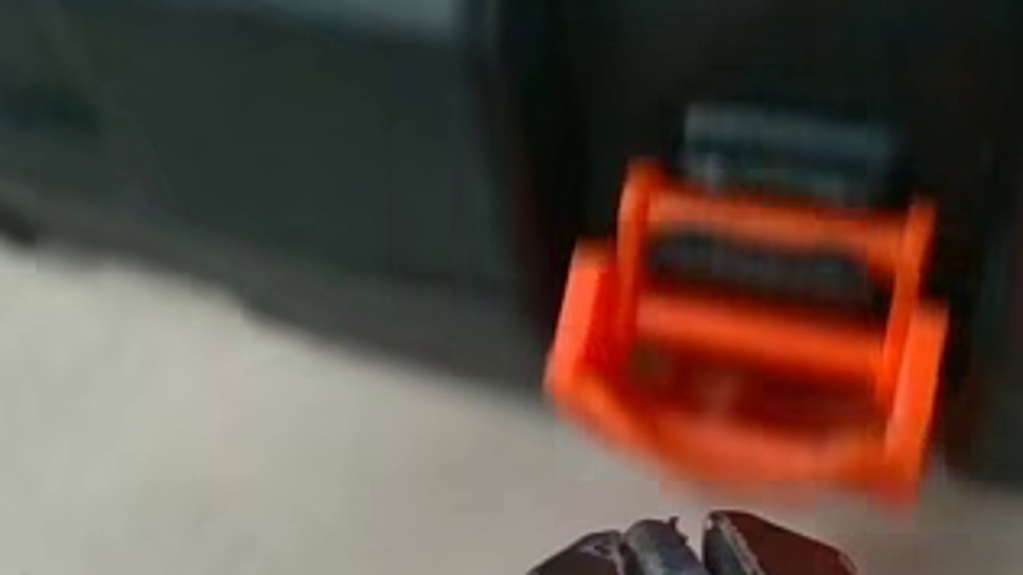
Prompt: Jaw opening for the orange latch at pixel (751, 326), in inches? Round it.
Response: 1

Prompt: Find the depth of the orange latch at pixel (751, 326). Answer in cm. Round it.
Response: 9

